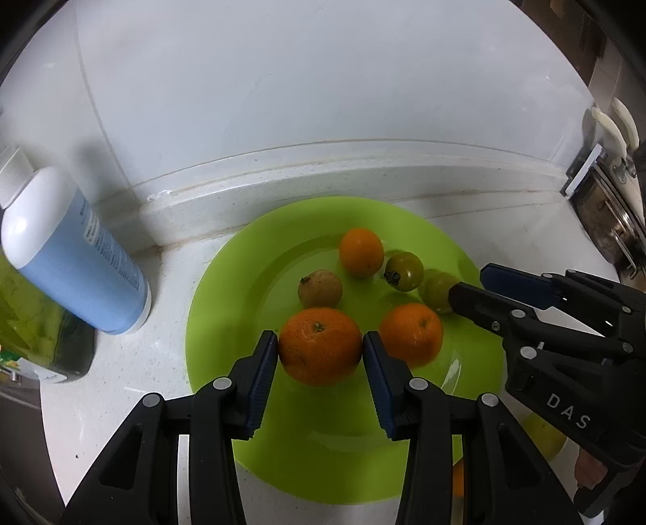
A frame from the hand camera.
<question>Would the spot at (341,290) be more than 7 centimetres from the camera in this shot?</question>
<answer>Yep.</answer>
<question>Which is further off, the spot at (507,272) or the spot at (296,178)?</question>
<answer>The spot at (296,178).</answer>
<question>What depth would a depth sensor at the camera report for the spot at (118,336)? In centimeters, please. Roughly is fine. Spell it out.</question>
<answer>Fifteen centimetres.</answer>
